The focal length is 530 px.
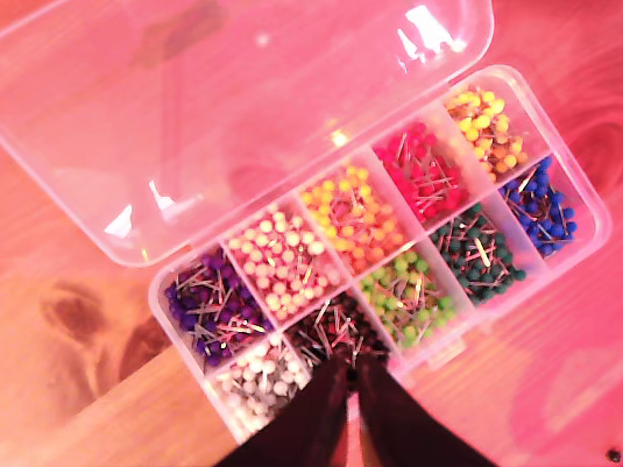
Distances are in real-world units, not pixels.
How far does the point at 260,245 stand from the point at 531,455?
11.1 cm

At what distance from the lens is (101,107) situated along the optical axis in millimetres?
167

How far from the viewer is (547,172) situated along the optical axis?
0.543ft

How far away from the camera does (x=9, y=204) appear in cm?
16.2

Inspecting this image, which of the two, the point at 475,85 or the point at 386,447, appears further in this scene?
the point at 475,85

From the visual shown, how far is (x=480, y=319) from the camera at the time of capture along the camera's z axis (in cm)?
15.4

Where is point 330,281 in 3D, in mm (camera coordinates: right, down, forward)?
(6, 14, 156)

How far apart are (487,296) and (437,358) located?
24 millimetres

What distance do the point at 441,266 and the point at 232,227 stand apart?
0.207ft

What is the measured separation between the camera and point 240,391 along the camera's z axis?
153 mm

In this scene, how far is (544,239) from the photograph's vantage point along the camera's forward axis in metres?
0.161

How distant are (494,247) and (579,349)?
48 millimetres

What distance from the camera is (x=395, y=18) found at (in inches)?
6.89

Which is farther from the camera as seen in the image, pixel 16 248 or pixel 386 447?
pixel 16 248

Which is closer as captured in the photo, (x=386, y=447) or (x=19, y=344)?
(x=386, y=447)

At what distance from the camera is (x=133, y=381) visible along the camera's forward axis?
0.160 meters

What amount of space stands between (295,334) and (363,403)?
2.00 inches

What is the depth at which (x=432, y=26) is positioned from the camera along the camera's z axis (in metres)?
0.175

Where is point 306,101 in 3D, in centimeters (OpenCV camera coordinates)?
(-0.1, -4.2, 17.0)

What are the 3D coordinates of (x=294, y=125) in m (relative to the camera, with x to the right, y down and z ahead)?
(-0.005, -0.034, 0.169)

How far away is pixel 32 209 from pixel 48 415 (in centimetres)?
6.1
